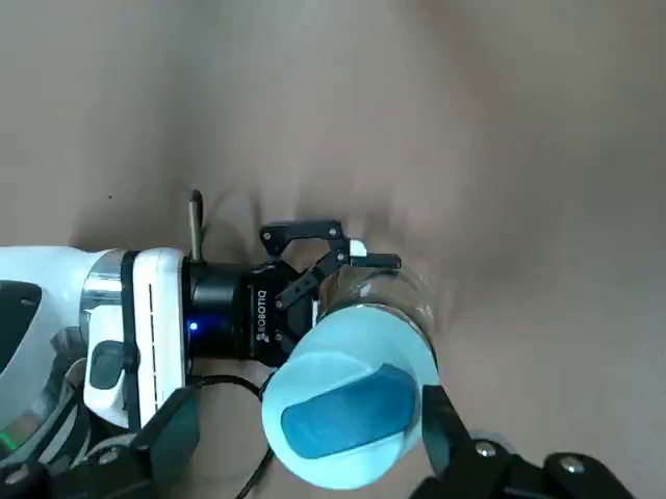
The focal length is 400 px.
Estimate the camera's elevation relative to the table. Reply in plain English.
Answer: The camera is 34.9 cm above the table.
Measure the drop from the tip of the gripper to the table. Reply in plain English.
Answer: The tool tip's height over the table is 19.8 cm.
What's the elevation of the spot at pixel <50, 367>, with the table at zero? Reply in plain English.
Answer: The spot at pixel <50, 367> is 11.5 cm above the table.
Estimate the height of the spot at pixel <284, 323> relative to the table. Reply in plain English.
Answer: Relative to the table, the height of the spot at pixel <284, 323> is 5.6 cm.
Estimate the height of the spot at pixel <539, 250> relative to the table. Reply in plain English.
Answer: Relative to the table, the height of the spot at pixel <539, 250> is 0.0 cm.
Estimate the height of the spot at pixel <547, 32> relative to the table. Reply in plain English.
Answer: Relative to the table, the height of the spot at pixel <547, 32> is 0.0 cm.
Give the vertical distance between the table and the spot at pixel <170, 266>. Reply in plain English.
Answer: Measured up from the table, the spot at pixel <170, 266> is at 14.4 cm.
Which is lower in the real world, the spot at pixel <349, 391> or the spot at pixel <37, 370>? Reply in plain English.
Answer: The one that's lower is the spot at pixel <37, 370>.
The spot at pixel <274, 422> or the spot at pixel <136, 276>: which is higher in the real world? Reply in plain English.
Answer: The one that's higher is the spot at pixel <274, 422>.
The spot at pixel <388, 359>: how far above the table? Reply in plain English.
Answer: The spot at pixel <388, 359> is 20.5 cm above the table.
